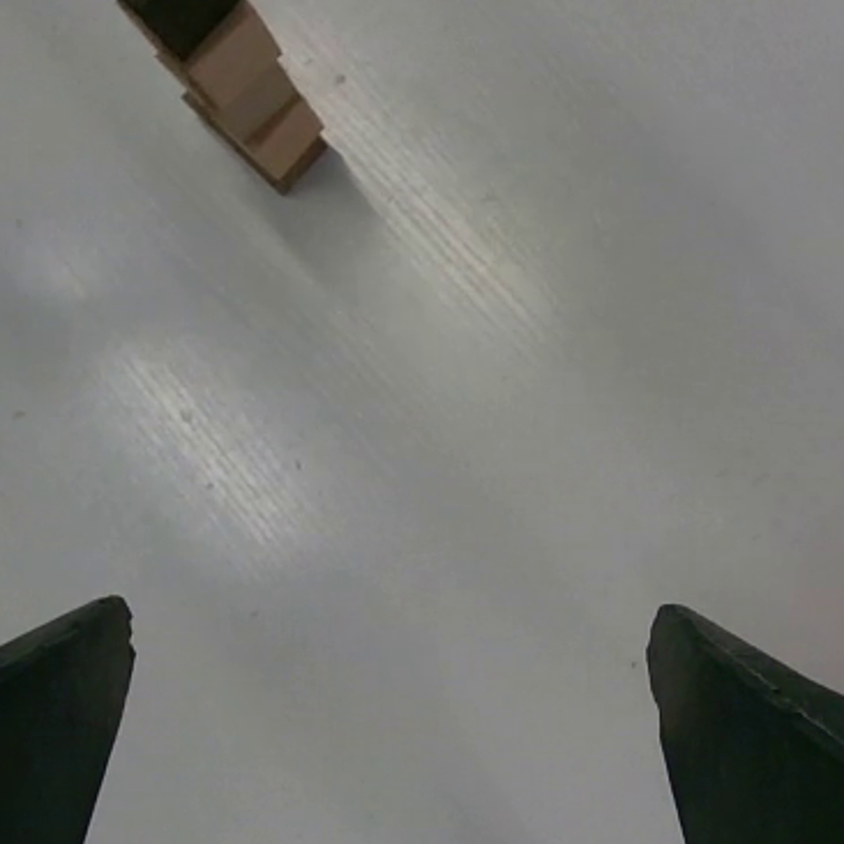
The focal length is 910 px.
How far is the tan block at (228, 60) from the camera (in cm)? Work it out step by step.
Actual size ≈ 3.0 cm
Opposite edges: (198, 91), (264, 26)
Size in pixels = √((264 - 198)² + (91 - 26)²) = 93 px
Depth = focal length × actual size / size in pixels = 910 × 3.0 / 93 = 29.4 cm
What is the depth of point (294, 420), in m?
0.394
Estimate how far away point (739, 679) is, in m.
0.108
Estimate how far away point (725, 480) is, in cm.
36.3
